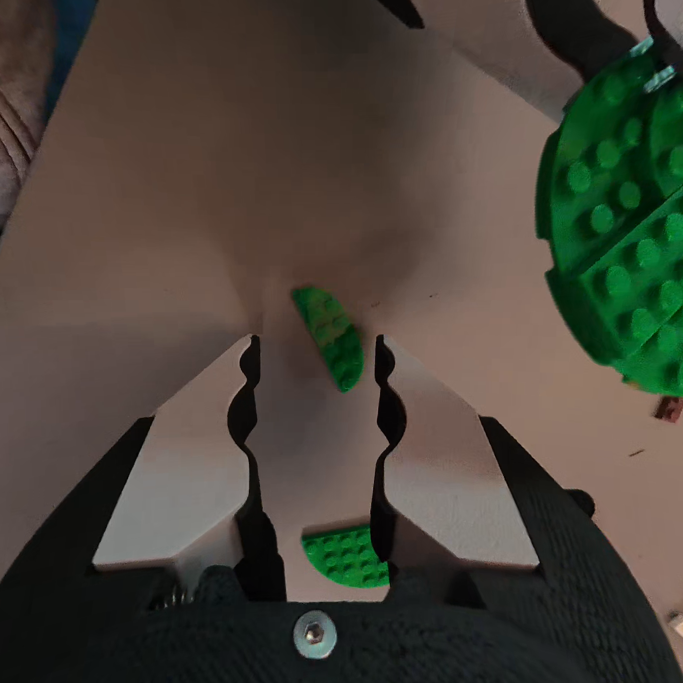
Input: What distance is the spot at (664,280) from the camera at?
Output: 7 cm
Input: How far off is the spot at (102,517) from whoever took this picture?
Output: 6 cm
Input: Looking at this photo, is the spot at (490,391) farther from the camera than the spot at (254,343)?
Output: Yes
